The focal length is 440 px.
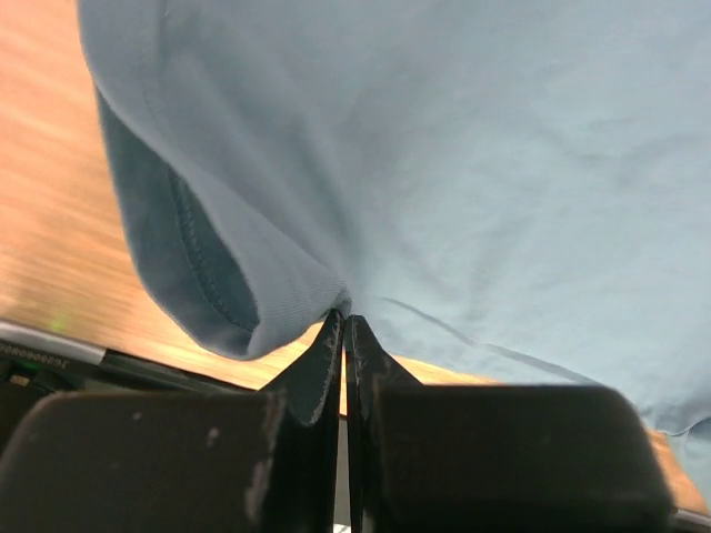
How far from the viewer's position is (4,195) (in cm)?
17.8

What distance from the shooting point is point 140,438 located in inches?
1.24

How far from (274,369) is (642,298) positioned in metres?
0.223

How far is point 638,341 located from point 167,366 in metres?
0.290

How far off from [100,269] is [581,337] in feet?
0.894

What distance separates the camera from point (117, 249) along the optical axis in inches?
7.77

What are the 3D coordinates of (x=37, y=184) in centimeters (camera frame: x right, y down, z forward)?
(-13.1, -3.5, 17.8)

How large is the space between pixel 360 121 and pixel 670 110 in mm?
145

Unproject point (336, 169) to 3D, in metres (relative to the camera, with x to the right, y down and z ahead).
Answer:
(-0.009, -0.044, 0.194)

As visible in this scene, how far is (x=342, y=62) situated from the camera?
0.557 feet

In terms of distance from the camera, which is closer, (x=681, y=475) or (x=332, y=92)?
(x=332, y=92)

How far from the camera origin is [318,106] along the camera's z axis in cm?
17.9

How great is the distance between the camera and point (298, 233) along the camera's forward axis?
20.6 cm

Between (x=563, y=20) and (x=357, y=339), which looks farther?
(x=563, y=20)

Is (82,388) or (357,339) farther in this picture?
(82,388)

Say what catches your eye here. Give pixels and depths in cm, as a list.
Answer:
- blue cloth (443,167): 20.0 cm

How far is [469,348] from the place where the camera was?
0.261 meters

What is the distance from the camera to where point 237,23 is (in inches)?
6.22
